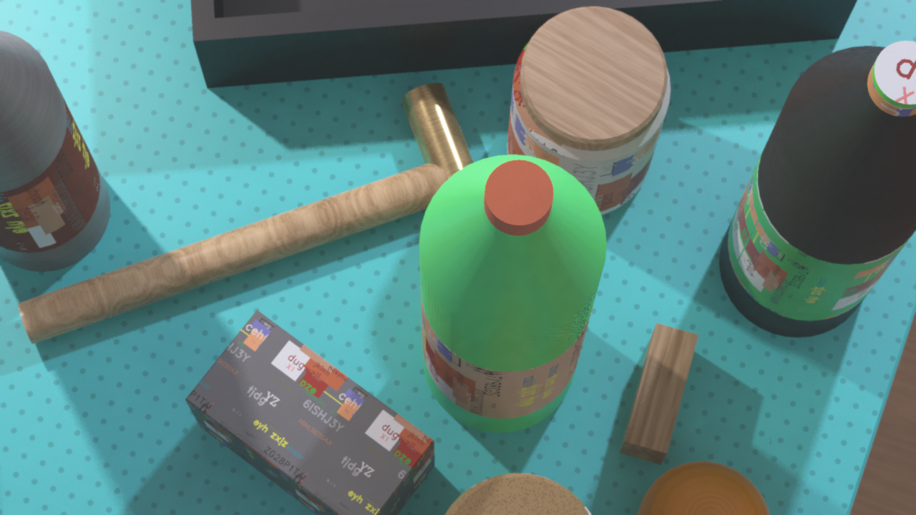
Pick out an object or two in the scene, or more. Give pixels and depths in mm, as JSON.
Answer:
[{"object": "box", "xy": [310, 425], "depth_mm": 1128}, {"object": "jar", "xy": [591, 101], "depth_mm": 1123}]

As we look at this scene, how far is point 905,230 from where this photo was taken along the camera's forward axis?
40.67 inches

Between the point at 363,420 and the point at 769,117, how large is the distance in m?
0.318

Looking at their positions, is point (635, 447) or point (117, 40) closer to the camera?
point (635, 447)

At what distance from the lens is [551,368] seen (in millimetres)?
1076

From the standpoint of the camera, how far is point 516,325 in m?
0.976

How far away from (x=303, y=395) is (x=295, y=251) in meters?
0.115

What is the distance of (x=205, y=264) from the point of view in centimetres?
120.5

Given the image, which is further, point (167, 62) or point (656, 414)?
point (167, 62)

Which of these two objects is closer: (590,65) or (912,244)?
(590,65)

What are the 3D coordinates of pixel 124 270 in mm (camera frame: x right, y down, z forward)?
(-190, 7, 1206)

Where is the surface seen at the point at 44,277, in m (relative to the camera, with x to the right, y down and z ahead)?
(-0.240, 0.011, 1.227)

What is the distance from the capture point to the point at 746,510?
113.0 centimetres

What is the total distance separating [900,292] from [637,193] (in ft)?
0.535

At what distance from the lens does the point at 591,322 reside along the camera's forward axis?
1.223m

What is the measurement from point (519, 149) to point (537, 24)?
7.7 centimetres

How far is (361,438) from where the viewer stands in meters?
1.127

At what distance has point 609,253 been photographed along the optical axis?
1.234 meters
